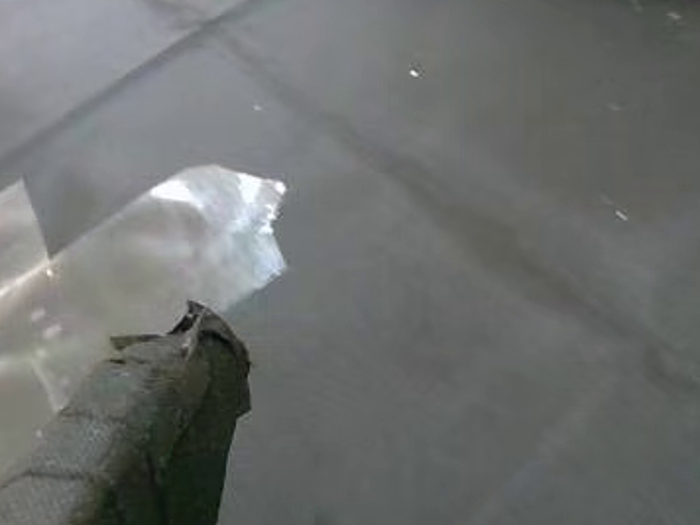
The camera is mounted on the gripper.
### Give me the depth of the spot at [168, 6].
31.9 cm

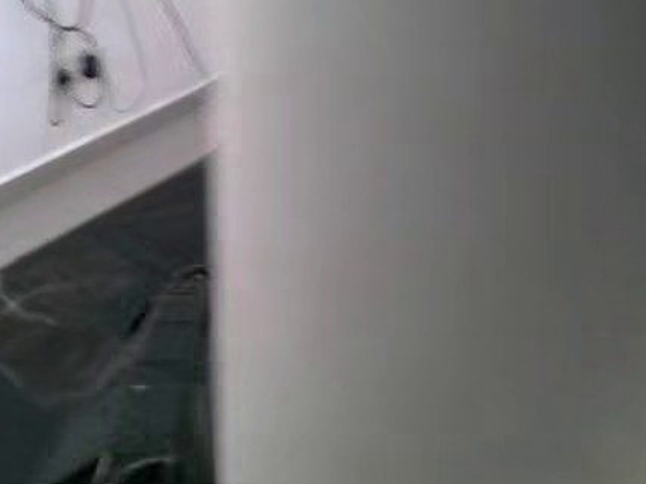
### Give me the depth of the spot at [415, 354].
5.3 cm

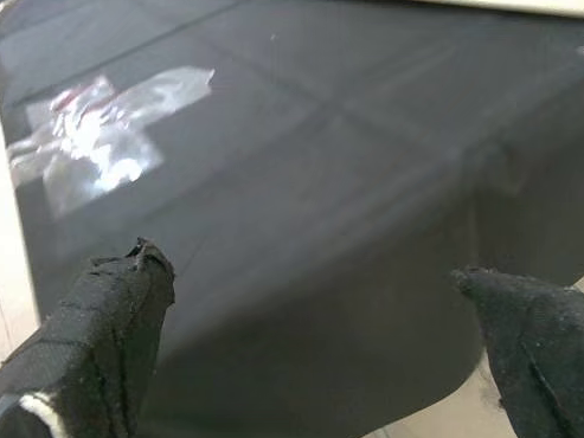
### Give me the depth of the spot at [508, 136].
19.6 cm

